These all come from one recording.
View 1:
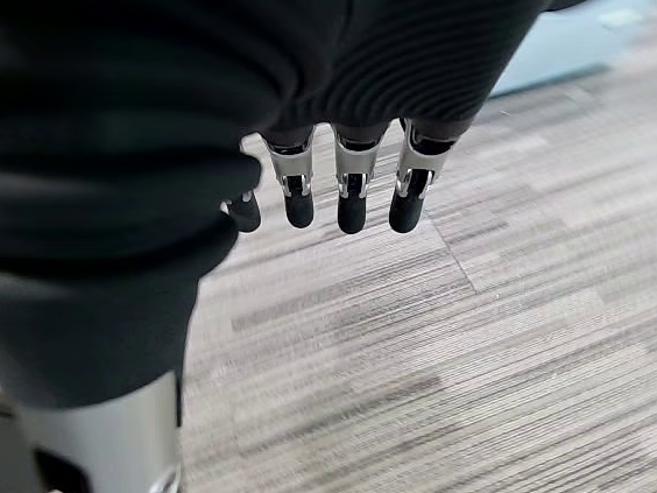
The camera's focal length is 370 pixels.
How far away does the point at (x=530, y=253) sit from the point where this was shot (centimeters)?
65 cm
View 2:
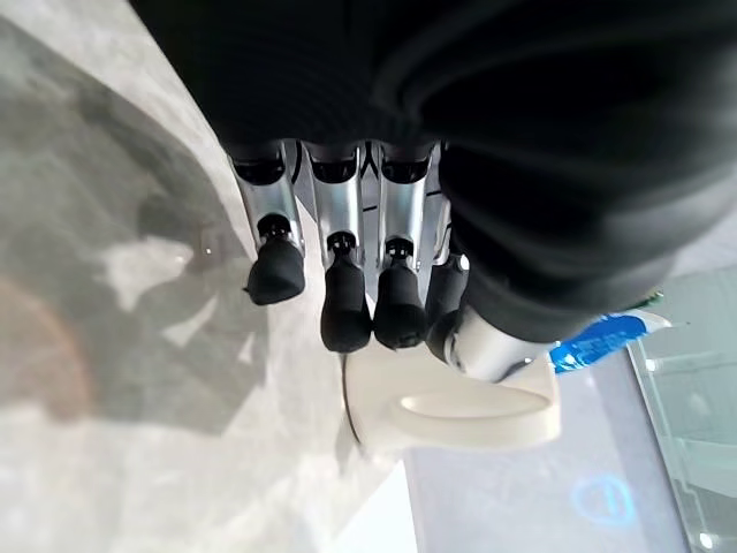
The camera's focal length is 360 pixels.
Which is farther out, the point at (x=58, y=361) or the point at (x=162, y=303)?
The point at (x=162, y=303)
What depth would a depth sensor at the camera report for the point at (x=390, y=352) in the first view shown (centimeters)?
57 cm
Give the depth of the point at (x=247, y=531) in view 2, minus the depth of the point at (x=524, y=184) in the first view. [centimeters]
-60 cm
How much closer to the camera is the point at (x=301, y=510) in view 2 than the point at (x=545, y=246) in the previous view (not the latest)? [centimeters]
47 cm
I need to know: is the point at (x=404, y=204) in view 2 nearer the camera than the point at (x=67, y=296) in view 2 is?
No
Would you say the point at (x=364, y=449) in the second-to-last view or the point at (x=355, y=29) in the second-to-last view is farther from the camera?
The point at (x=364, y=449) in the second-to-last view
